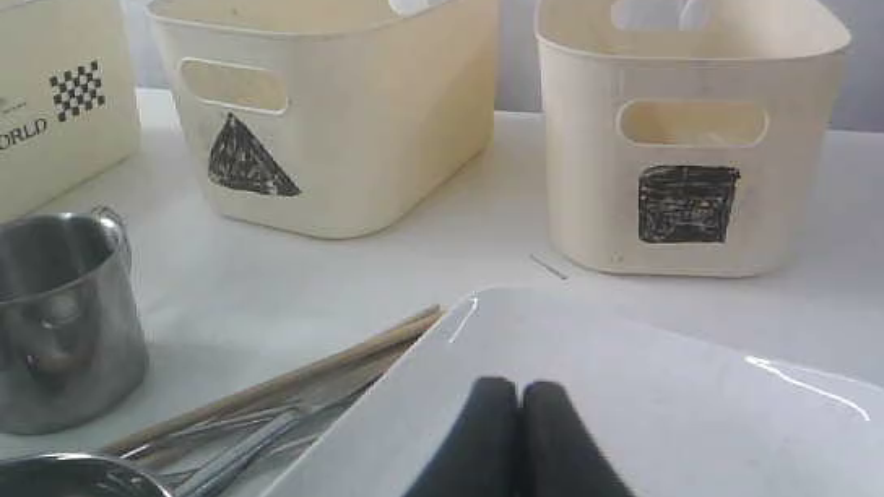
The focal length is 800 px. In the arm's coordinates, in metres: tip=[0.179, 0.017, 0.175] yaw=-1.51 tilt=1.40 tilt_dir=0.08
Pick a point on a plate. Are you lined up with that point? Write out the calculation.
Plate: at (715, 431)
Going straight down, the gripper lands: below the picture
Offset right in the picture: about 0.080 m
Offset up in the picture: about 0.170 m
Picture right, in the arm's axes = (cos(yaw), sin(yaw)) = (cos(-1.51), sin(-1.51)) = (0.061, -0.998)
Picture up, in the arm's axes = (-sin(yaw), cos(yaw)) = (0.998, 0.061)
Move = offset right * picture right + offset up * picture up = 0.080 * (0.061, -0.998) + 0.170 * (0.998, 0.061) = (0.175, -0.069) m
Goal = tip + move = (0.179, 0.017) + (0.175, -0.069) = (0.354, -0.052) m
Length of the move = sqrt(0.175^2 + (-0.069)^2) = 0.188 m
Lined up (within 0.02 m)? 0.188 >= 0.02, so no
